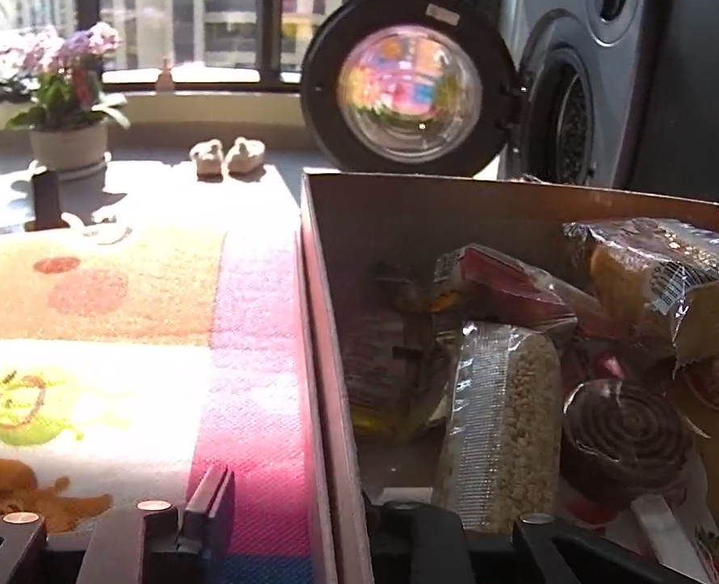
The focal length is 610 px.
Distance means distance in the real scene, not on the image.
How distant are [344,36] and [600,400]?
4.221ft

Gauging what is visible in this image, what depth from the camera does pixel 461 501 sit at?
0.132m

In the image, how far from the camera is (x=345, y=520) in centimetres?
8.8

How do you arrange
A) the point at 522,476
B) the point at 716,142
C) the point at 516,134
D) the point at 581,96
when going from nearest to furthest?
the point at 522,476 < the point at 716,142 < the point at 581,96 < the point at 516,134

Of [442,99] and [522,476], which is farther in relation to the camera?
[442,99]

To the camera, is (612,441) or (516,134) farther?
(516,134)

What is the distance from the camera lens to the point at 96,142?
5.848 feet

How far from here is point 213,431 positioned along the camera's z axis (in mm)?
191

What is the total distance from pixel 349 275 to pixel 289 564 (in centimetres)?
10.6

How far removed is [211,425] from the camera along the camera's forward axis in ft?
0.636

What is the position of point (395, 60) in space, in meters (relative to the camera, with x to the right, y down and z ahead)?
(0.095, -0.546, 1.365)

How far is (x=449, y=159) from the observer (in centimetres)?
140.6

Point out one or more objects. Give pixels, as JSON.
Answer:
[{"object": "cardboard box", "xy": [322, 365]}]

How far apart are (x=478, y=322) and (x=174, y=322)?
0.125 m

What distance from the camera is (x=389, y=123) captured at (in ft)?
4.732

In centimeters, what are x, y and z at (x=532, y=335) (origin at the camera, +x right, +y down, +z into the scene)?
(5.0, 1.2, 17.0)

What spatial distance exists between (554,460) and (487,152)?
1332mm

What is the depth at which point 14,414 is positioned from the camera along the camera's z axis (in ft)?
0.598
